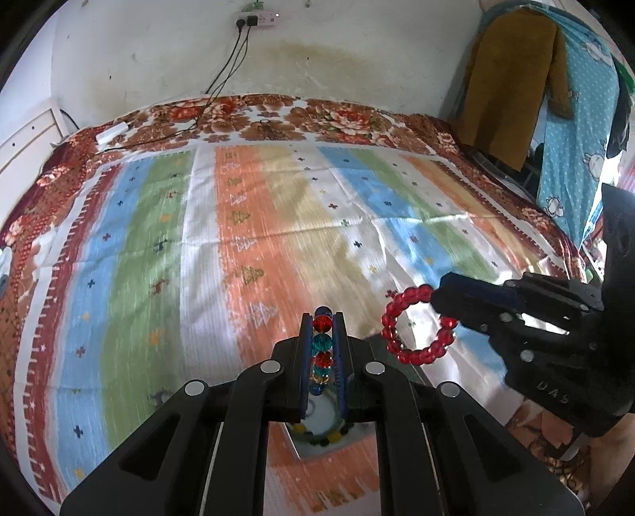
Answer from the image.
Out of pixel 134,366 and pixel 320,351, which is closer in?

Pixel 320,351.

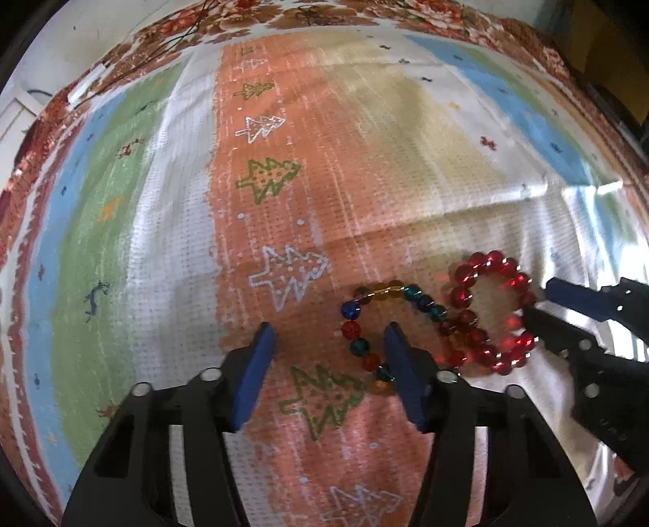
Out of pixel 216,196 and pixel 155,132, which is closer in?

Pixel 216,196.

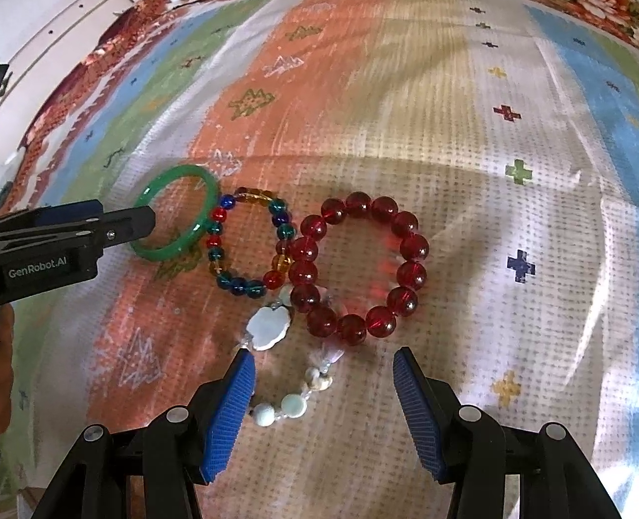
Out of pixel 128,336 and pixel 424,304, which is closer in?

Pixel 424,304.

